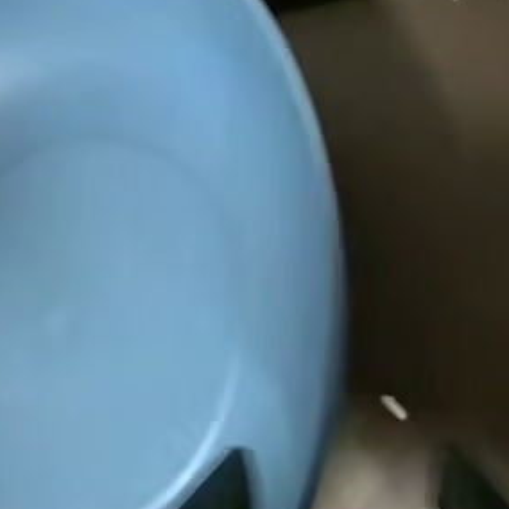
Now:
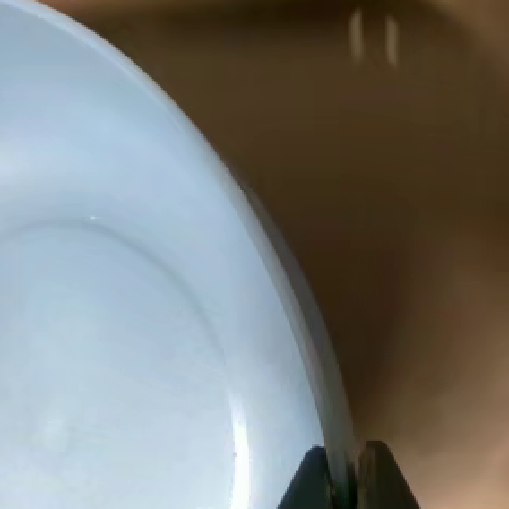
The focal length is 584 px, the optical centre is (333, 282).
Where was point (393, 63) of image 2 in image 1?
out of view
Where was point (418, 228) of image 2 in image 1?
out of view
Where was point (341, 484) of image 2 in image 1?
on the gripper
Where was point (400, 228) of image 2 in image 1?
out of view
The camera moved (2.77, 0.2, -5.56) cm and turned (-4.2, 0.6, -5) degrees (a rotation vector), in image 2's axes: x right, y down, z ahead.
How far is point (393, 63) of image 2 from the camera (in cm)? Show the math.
Same point in image 1: out of view, so can't triangulate
Estimated depth ≈ 18.8 cm
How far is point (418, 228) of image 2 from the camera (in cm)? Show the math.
Same point in image 1: out of view, so can't triangulate
Estimated depth ≈ 18.1 cm
